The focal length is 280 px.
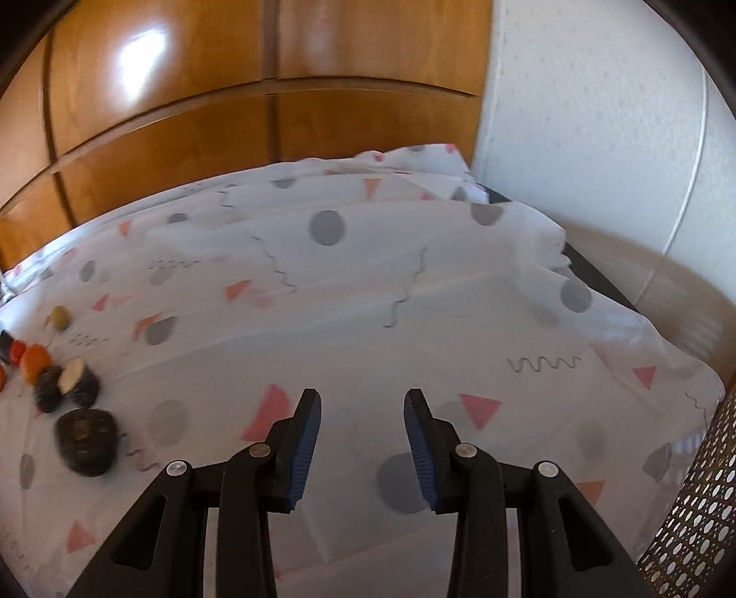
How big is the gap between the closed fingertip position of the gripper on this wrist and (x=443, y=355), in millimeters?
69

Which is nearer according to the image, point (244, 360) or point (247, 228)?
point (244, 360)

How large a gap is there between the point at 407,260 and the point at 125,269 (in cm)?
30.1

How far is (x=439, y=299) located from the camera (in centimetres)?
20.6

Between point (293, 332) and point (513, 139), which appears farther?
point (513, 139)

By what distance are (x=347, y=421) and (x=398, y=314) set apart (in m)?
0.084

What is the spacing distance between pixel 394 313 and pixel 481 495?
0.488 ft

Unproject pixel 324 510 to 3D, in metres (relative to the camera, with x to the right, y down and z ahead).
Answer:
(-0.017, 0.086, 0.108)

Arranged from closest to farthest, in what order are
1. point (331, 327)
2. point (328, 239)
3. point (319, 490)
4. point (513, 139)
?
point (319, 490) < point (331, 327) < point (328, 239) < point (513, 139)

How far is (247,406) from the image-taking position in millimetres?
144

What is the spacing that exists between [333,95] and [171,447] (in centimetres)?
46.3

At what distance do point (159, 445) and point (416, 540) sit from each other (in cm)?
14.3

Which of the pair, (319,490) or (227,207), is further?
(227,207)

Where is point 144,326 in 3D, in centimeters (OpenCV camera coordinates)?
(-17.4, 0.5, 17.9)

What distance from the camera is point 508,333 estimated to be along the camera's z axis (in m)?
0.187

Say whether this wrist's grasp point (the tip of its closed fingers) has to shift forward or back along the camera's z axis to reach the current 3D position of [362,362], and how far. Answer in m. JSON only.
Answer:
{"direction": "forward", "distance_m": 0.040}

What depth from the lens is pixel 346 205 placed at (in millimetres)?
225

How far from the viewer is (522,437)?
0.132 metres

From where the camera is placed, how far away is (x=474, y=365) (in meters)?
0.169

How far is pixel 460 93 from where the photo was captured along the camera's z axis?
376 mm

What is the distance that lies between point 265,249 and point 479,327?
189mm

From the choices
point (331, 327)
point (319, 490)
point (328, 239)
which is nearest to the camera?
point (319, 490)

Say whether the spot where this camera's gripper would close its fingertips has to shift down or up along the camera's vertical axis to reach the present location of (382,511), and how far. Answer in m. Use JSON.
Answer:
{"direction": "down", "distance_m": 0.051}

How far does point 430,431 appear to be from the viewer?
8.4 cm

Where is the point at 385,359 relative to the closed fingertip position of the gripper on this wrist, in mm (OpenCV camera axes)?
(13, -13, 41)

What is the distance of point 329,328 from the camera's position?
186 millimetres

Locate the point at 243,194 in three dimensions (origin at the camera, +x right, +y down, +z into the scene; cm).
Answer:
(-13.2, -14.2, 27.8)
